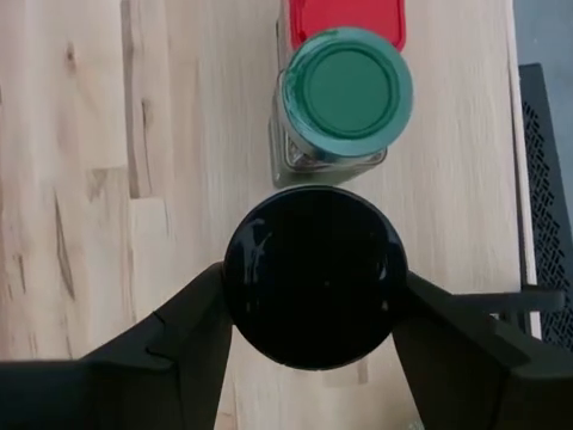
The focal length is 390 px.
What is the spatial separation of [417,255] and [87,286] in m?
0.299

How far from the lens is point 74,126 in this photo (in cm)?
36.7

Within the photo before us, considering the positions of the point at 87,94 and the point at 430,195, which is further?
the point at 87,94

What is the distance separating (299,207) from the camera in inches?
3.59

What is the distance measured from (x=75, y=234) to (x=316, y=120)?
0.319 metres

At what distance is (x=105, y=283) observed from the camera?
36.3 cm

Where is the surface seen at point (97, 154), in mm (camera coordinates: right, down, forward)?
(-183, -58, 367)

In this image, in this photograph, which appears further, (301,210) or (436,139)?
(436,139)

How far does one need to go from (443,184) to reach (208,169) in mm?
145

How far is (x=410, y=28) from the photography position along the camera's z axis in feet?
0.806

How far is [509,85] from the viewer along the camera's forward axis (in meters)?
0.251

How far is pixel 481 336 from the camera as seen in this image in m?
0.068

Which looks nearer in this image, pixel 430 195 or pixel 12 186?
pixel 430 195

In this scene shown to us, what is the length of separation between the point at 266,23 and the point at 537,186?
658 millimetres

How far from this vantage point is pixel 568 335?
694 mm

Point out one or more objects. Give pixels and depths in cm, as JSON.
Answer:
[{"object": "green lid", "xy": [347, 88], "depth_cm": 13.0}, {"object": "round dark lid", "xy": [314, 277], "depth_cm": 8.9}]

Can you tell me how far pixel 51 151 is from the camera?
1.193 feet

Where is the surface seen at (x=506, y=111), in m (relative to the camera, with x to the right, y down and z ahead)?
(0.139, -0.065, 0.248)
